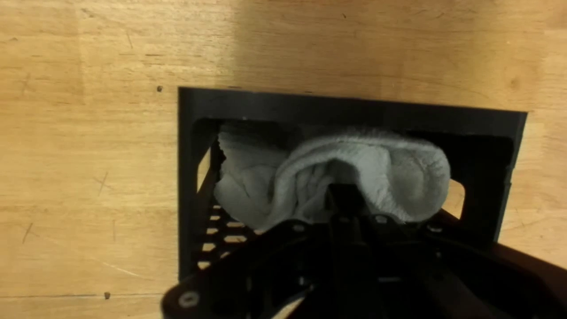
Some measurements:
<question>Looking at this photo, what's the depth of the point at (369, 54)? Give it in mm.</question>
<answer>Roughly 253 mm</answer>
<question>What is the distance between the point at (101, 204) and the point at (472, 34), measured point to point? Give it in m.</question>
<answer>Roughly 0.32 m</answer>
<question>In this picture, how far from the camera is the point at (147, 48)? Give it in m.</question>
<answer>Roughly 0.23 m</answer>
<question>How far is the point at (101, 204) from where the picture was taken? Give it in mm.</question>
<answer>Roughly 249 mm</answer>
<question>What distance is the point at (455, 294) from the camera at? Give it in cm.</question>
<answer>Roughly 8 cm</answer>
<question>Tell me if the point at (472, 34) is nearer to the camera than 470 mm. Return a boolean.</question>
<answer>True</answer>
